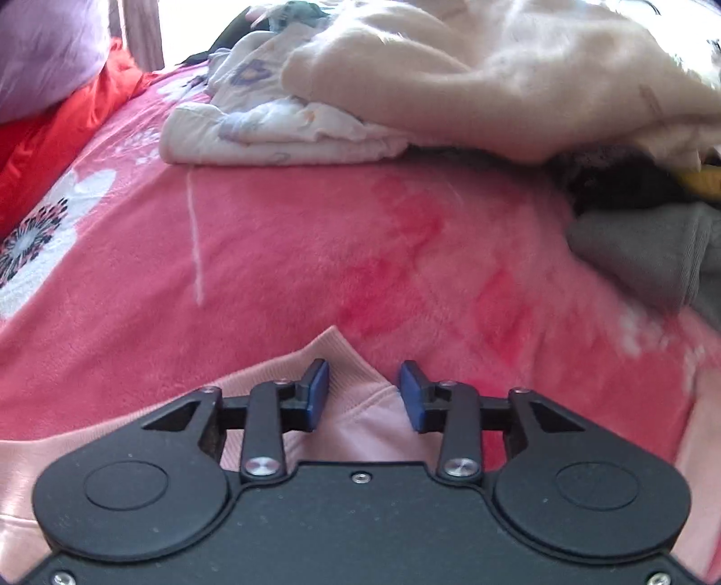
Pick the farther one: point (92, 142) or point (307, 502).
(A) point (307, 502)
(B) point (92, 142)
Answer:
B
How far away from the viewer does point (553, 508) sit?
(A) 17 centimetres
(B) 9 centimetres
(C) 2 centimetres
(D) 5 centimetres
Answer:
D
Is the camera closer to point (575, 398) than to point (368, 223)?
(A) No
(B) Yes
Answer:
B
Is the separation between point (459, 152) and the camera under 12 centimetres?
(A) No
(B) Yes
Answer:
A
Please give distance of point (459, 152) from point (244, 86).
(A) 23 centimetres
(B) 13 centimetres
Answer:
A
